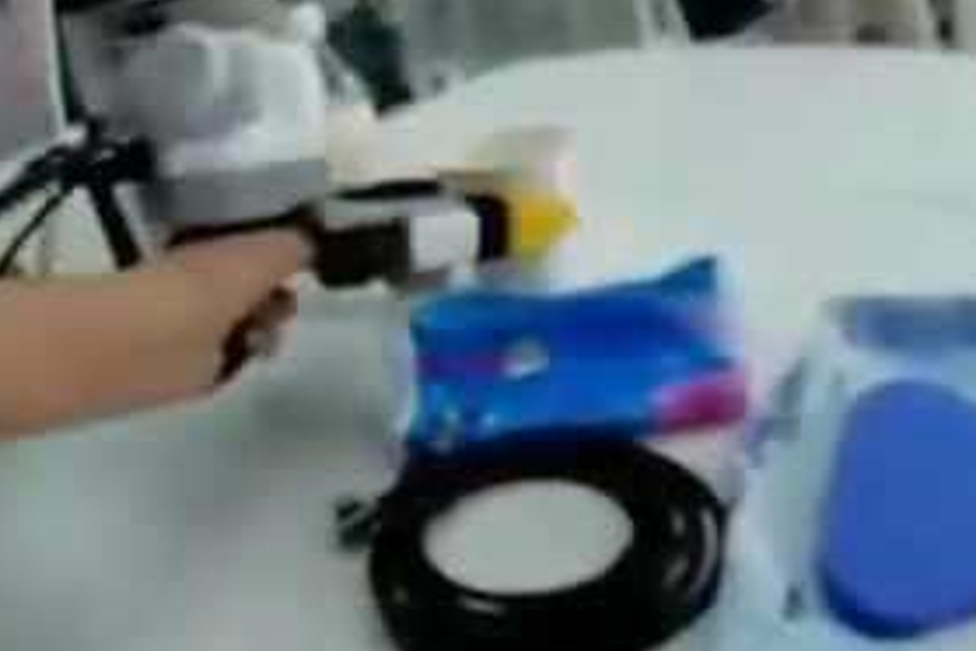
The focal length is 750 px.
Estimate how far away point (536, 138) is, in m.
0.35
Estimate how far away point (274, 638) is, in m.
0.23
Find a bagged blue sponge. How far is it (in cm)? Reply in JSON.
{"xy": [935, 530], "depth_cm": 19.6}
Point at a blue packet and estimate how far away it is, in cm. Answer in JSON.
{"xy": [617, 355], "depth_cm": 29.5}
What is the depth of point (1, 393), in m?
0.19
